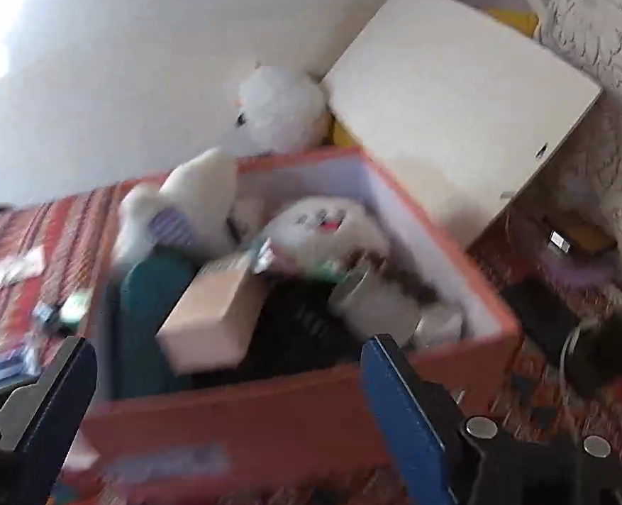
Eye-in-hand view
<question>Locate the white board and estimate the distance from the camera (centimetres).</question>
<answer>x=459, y=103, 61.5 cm</answer>
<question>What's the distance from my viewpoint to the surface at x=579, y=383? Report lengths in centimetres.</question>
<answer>about 38.2 cm</answer>
